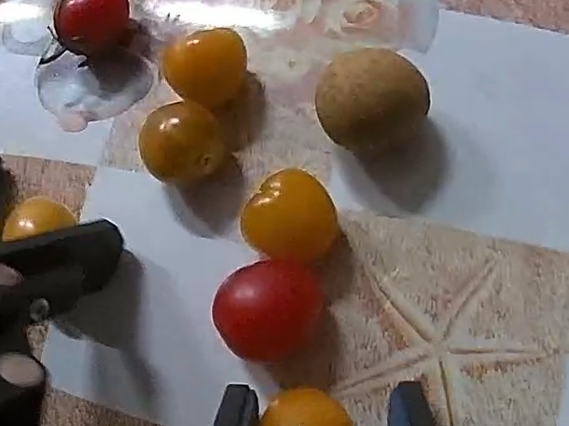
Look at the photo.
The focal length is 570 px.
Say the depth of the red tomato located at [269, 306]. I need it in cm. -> 11.8cm
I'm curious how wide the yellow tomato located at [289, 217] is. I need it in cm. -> 2.0cm
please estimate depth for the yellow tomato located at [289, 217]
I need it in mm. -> 124mm
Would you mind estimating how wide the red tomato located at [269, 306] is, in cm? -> 2.3cm
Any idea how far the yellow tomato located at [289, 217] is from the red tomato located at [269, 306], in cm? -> 2.0cm
